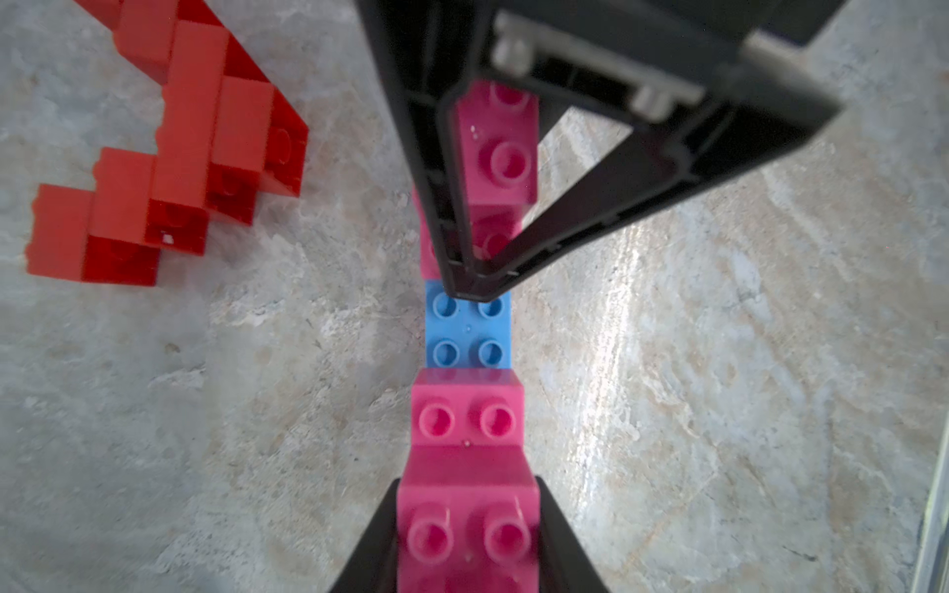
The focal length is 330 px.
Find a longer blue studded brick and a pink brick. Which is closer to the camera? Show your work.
Longer blue studded brick: at (466, 328), depth ≈ 11.8 cm
Pink brick: at (469, 495), depth ≈ 7.4 cm
Depths: 7.4 < 11.8
Closer: pink brick
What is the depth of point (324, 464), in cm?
15.6
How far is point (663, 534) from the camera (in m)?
0.165
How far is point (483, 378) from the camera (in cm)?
9.7
